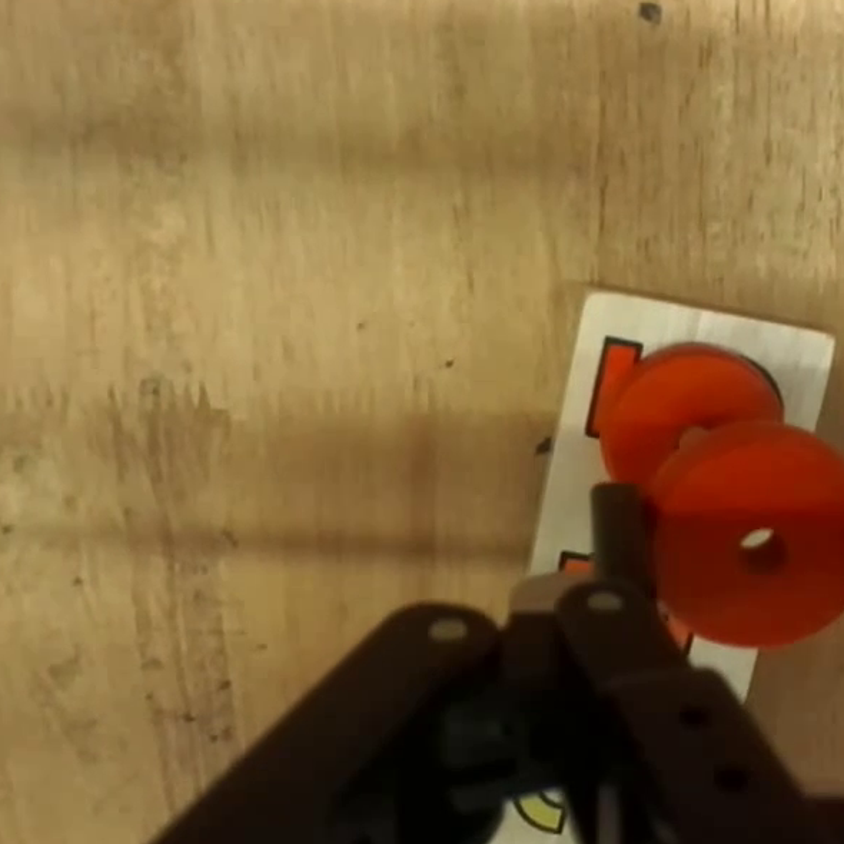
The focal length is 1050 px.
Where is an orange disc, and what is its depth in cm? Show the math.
Position in the image: (766, 537)
Endpoints: (751, 422), (774, 645)
Size in the image = √((774 − 751)² + (645 − 422)²) = 224 px
True size ≈ 3.5 cm
Distance = focal length × true size / size in the image = 1050 × 3.5 / 224 = 16.4 cm
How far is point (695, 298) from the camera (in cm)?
22.5
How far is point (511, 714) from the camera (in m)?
0.116
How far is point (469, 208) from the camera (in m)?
0.217
